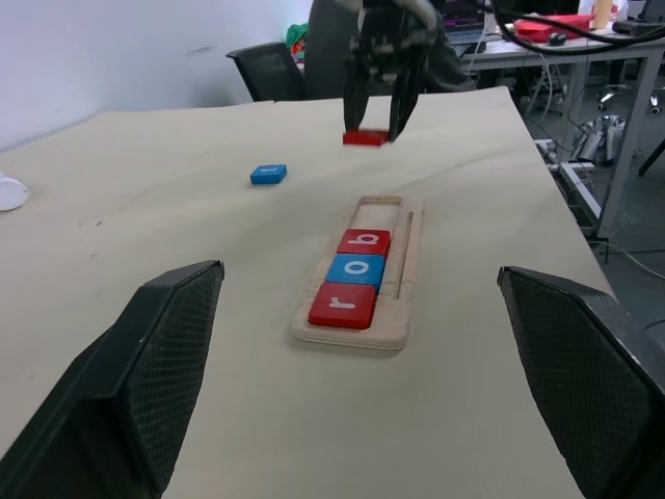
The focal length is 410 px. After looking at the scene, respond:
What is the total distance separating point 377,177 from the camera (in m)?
0.41

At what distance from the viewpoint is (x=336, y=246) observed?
0.30 m

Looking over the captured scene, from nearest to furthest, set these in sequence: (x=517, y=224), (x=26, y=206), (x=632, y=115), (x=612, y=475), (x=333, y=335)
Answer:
1. (x=612, y=475)
2. (x=333, y=335)
3. (x=517, y=224)
4. (x=26, y=206)
5. (x=632, y=115)

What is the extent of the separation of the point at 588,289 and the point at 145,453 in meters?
0.08

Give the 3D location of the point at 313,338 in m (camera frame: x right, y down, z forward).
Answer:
(-0.009, 0.048, 0.226)

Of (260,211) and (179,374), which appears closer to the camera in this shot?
(179,374)

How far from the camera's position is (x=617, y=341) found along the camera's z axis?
2.51 inches

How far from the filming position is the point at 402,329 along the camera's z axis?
0.716 ft

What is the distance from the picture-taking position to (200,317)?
0.280ft

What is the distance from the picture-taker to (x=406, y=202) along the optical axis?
13.82 inches

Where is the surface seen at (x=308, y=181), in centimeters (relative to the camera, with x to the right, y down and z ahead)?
(-2.2, -7.4, 42.7)

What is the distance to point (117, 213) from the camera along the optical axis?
41.6 centimetres

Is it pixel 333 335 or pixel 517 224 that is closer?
pixel 333 335

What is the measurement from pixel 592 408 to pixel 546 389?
0.51 inches

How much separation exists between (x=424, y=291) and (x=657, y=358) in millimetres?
191

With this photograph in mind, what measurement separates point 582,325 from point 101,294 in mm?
303

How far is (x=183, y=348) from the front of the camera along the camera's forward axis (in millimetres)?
75

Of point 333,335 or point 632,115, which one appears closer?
point 333,335

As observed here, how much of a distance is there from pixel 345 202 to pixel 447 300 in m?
0.16

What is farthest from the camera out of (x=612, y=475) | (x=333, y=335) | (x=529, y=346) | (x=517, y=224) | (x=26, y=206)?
(x=26, y=206)

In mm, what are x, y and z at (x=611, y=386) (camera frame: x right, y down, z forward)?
(44, 21, 63)

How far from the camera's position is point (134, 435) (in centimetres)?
6.0

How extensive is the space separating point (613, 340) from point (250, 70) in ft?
3.94
